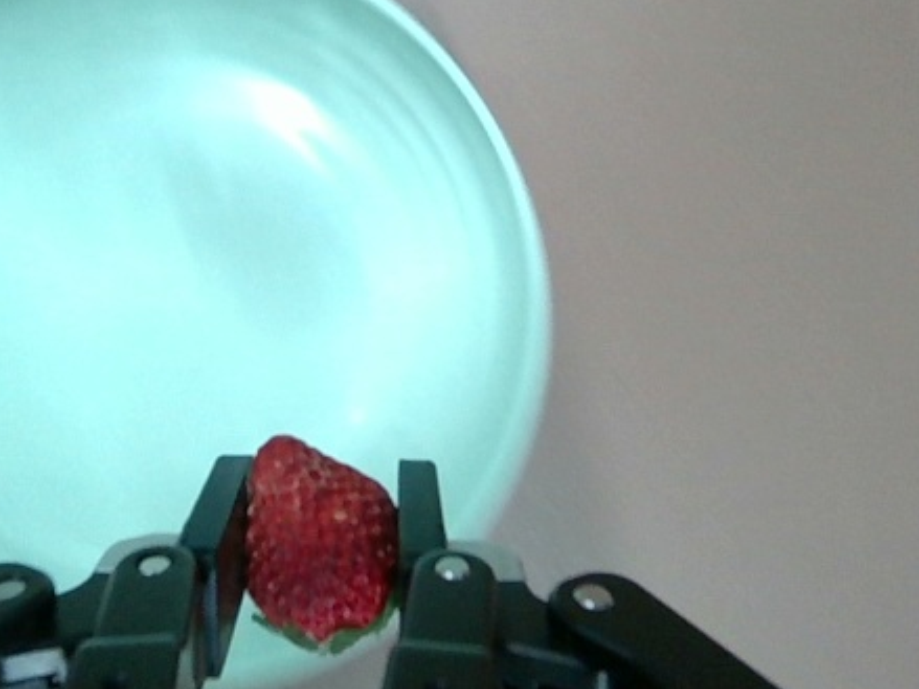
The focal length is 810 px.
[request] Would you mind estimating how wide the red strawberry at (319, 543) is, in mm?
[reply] 26 mm
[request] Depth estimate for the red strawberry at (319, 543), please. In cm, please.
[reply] 13.0 cm
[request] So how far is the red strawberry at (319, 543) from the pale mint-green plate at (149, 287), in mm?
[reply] 115 mm
